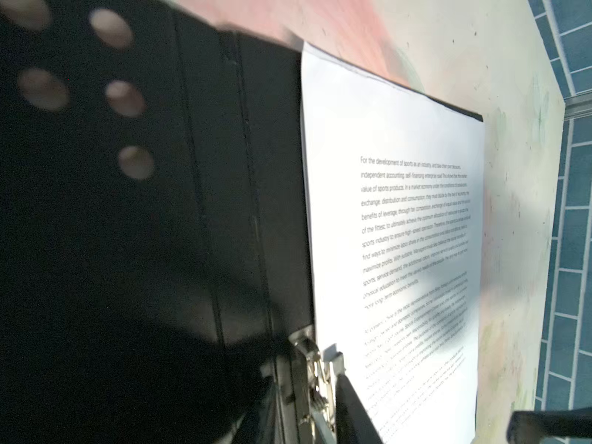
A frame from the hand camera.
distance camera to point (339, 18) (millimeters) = 120
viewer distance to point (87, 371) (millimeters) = 63
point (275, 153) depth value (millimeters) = 97
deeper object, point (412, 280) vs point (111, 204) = point (412, 280)
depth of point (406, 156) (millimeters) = 153
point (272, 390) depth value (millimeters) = 84
